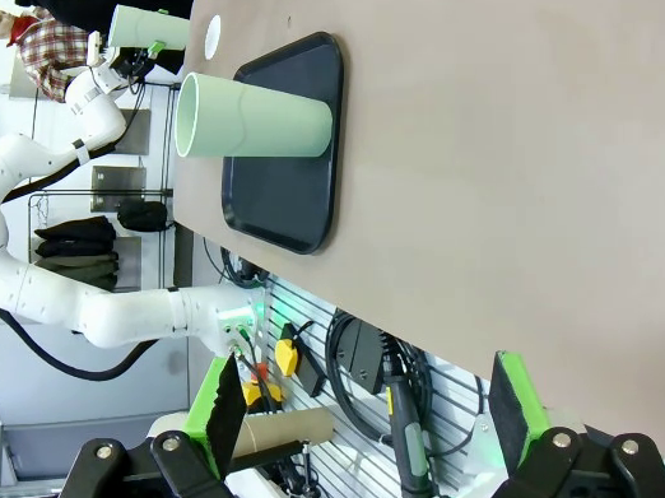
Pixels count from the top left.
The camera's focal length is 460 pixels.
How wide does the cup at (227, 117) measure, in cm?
7.3 centimeters

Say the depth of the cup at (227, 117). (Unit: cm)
42.1 centimeters

